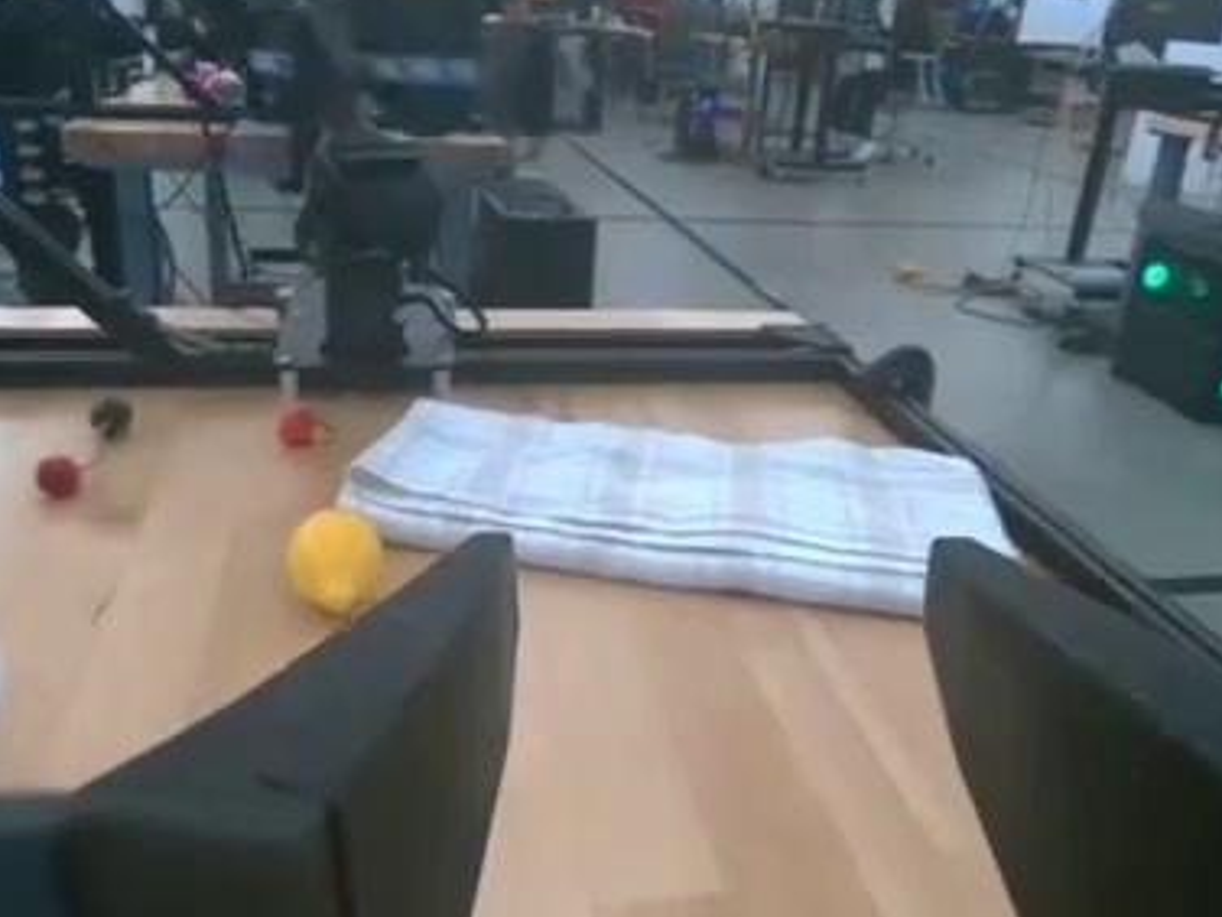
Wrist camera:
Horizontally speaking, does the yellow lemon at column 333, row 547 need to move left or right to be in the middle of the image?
right
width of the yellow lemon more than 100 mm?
nope
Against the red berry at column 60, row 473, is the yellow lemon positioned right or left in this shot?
right
